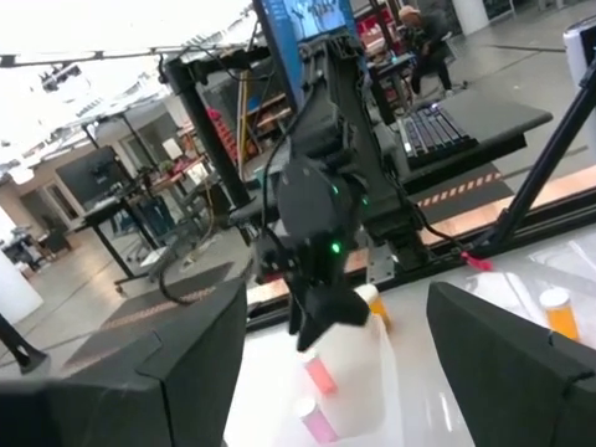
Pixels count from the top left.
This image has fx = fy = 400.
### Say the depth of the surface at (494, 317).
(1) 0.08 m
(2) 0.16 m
1

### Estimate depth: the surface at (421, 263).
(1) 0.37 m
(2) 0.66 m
2

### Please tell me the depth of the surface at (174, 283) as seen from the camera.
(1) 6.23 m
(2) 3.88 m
2

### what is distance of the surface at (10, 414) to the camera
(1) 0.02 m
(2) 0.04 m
2

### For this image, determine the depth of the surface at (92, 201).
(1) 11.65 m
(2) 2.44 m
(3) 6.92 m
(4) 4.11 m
4

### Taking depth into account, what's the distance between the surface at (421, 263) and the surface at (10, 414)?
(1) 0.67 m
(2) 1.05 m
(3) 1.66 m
1

